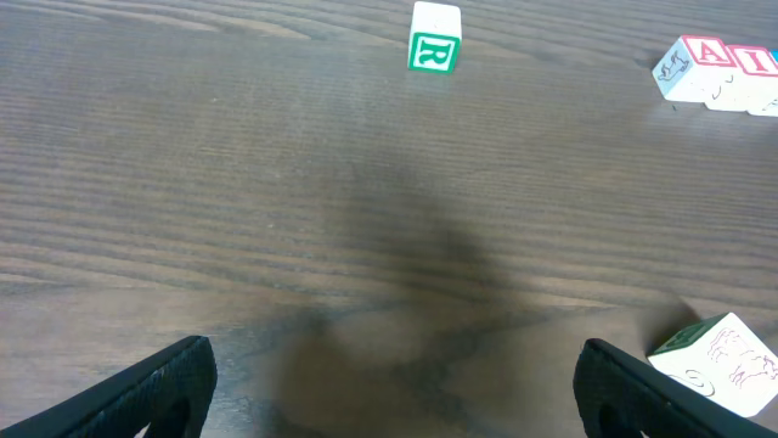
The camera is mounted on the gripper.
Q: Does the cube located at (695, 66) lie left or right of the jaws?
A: Pretty sure it's right.
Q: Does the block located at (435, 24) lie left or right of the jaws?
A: Pretty sure it's right.
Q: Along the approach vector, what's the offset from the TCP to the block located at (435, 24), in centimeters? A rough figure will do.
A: Roughly 20 centimeters ahead of the tips.
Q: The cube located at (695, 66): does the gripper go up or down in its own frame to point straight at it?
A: Go up.
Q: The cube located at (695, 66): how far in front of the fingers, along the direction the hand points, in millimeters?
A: Roughly 199 millimeters ahead of the tips.
